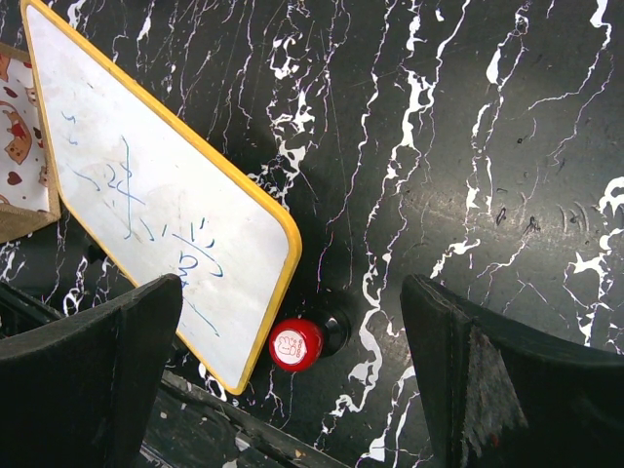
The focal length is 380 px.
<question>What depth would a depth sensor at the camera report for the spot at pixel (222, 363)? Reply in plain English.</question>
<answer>31.6 cm, roughly.</answer>
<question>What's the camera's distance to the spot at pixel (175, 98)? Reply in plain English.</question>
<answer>40.4 cm from the camera.</answer>
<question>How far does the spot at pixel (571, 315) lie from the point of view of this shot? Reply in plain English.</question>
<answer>Approximately 26.3 cm.</answer>
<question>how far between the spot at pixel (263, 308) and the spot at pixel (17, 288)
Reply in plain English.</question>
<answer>Around 42.4 cm, point to point.</answer>
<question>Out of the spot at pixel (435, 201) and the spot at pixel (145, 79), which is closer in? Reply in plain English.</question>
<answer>The spot at pixel (435, 201) is nearer the lens.</answer>
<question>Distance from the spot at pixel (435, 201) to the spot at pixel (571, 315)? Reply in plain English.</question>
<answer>My estimate is 12.3 cm.</answer>
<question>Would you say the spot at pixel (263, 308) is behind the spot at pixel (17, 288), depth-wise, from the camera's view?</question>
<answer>No</answer>
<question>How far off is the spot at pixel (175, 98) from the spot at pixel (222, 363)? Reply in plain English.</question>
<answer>~27.5 cm</answer>
